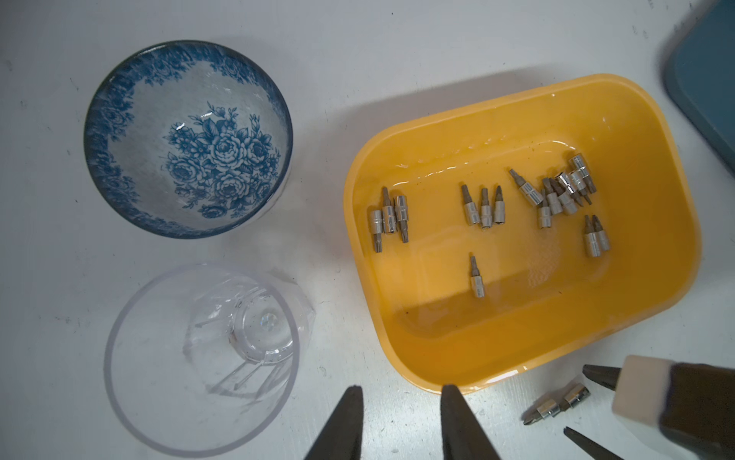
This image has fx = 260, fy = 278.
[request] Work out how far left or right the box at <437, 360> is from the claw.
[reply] Right: 0.043 meters.
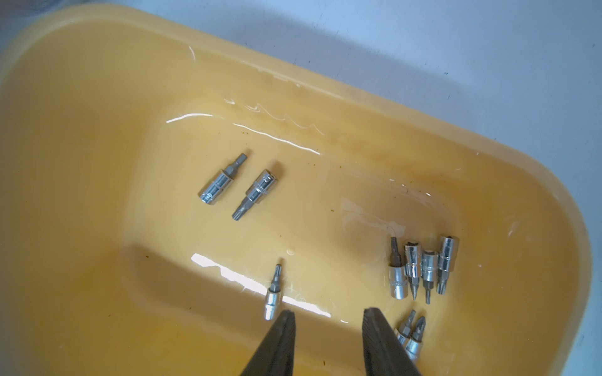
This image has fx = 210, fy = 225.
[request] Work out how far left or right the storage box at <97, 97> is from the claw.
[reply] Left: 0.114 meters.
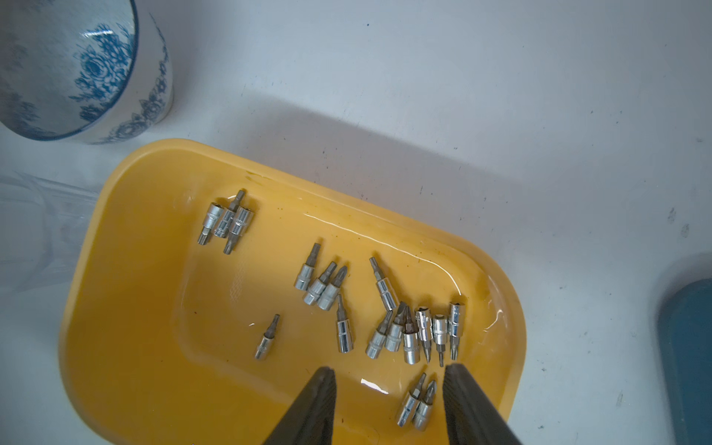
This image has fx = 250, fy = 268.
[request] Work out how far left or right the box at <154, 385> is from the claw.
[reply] Left: 0.155 meters.
